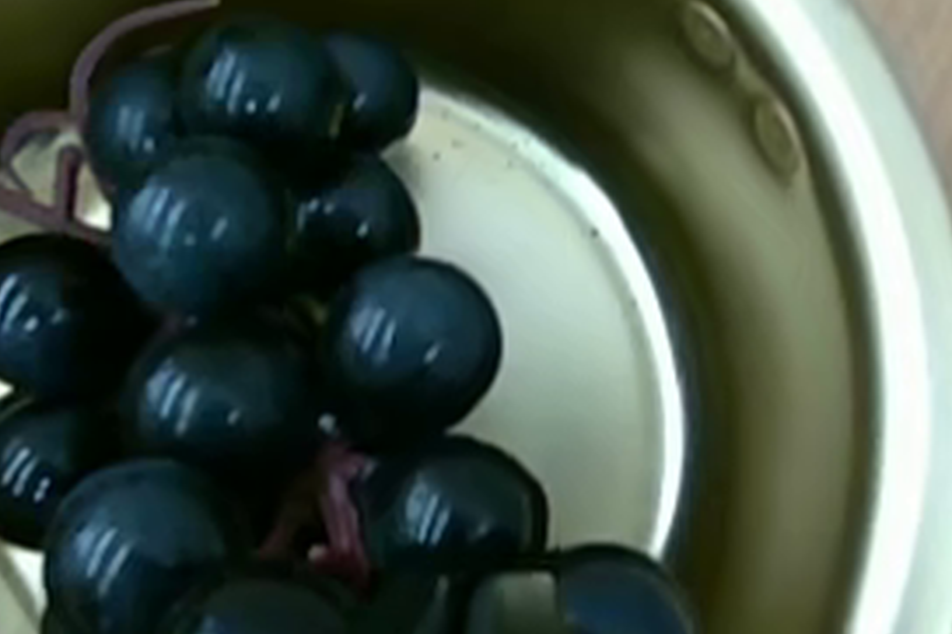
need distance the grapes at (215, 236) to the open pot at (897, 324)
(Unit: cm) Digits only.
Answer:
7.7
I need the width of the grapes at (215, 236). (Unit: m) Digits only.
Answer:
0.020
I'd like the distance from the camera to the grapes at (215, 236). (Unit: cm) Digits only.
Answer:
15.3
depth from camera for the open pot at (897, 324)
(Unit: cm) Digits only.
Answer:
14.9
